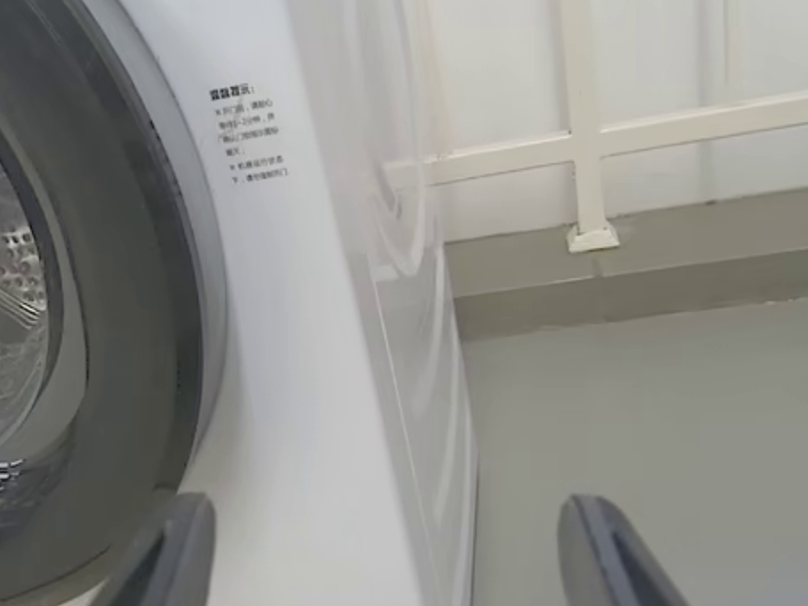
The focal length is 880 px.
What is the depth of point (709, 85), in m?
1.062
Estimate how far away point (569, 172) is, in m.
1.101
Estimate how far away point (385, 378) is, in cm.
48.1
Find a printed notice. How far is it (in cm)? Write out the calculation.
Position in the image: (245, 112)
Opposite edges: (239, 83), (257, 180)
Span in the image = sqrt((257 - 239)^2 + (180 - 83)^2) = 99 px
Physical span ≈ 4.4 cm
Depth = focal length * physical span / span in the image = 880 * 4.4 / 99 = 39.1 cm
